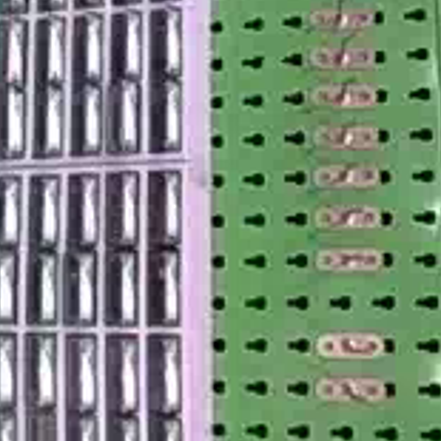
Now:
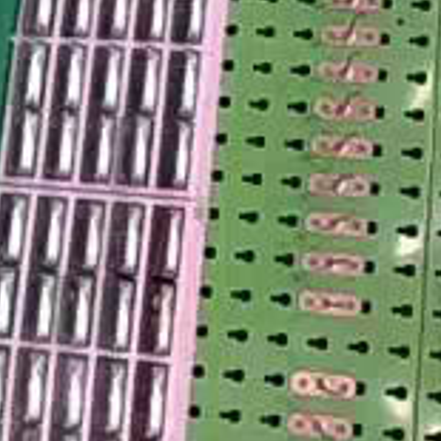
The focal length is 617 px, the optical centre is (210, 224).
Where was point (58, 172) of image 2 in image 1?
[47, 149]
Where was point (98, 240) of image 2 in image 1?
[94, 214]
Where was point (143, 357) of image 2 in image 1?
[153, 330]
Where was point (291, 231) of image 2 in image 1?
[300, 190]
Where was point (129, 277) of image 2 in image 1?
[130, 249]
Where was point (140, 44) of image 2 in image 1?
[119, 8]
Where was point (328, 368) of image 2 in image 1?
[354, 328]
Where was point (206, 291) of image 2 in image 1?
[218, 262]
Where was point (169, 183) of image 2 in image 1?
[162, 147]
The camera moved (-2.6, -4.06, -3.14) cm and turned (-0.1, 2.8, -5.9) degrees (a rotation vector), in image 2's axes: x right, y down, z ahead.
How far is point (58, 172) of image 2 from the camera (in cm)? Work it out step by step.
In image 1: (47, 149)
Lens distortion: small
Corrected for the turn = (47, 149) rotated by (0.1, -2.8, 5.9) degrees = (23, 129)
Shift in y = 129 - 172 = -43 px
Pixels from centre = 129 - 224 = -95 px
Depth = (focal length * move down - pixels from centre * move ahead) / shift = (617 * (-4.06) - (-95) * (-3.14)) / (-43) = (-2505.02 - 298.3) / (-43) = -2803.32 / (-43) = 65.2 cm
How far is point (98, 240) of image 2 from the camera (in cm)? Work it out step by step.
In image 1: (94, 214)
Lens distortion: small
Corrected for the turn = (94, 214) rotated by (0.1, -2.8, 5.9) degrees = (64, 199)
Shift in y = 199 - 240 = -41 px
Pixels from centre = 199 - 224 = -25 px
Depth = (focal length * move down - pixels from centre * move ahead) / shift = (617 * (-4.06) - (-25) * (-3.14)) / (-41) = (-2505.02 - 78.5) / (-41) = -2583.52 / (-41) = 63.0 cm
